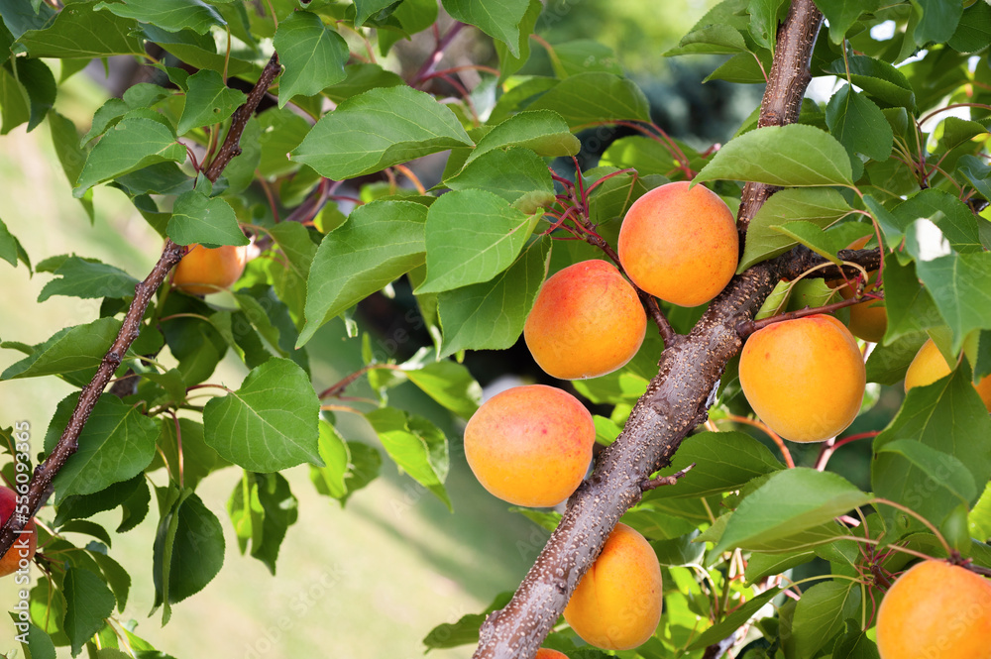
From the image, the width of the ripe apricot located at (804, 377) is estimated at 4.7 centimeters.
